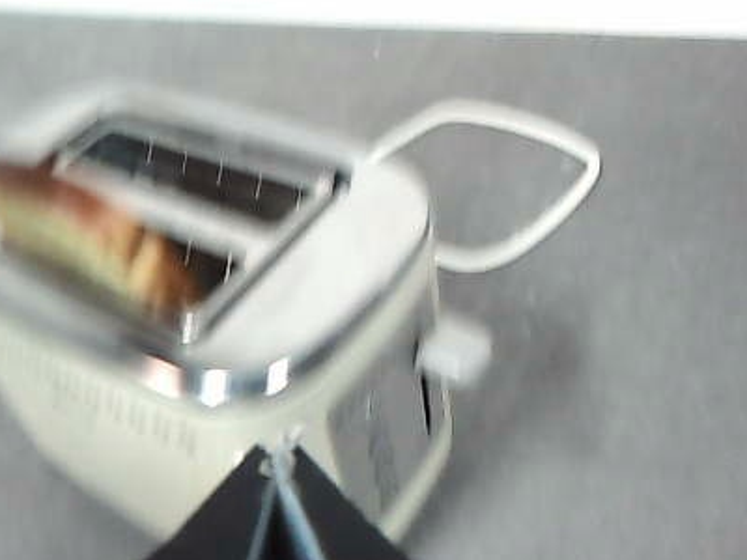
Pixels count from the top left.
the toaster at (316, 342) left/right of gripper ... Right.
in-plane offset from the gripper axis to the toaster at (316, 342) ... Right: 1 cm / down: 6 cm.
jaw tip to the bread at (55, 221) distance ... 24 cm.
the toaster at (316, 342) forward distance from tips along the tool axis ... 17 cm.
